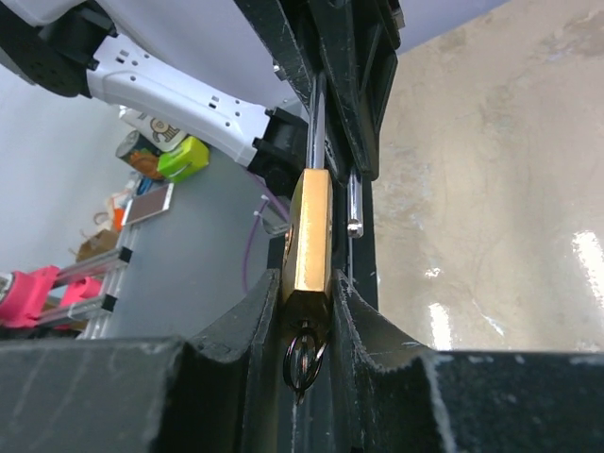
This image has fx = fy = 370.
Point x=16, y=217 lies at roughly 2086 mm from the camera.
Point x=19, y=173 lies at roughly 2100 mm from the camera.
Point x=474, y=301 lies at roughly 374 mm from the camera.
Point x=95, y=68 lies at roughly 381 mm from the camera.
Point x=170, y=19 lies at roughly 636 mm from the camera.
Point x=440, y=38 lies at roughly 597 mm from the camera.
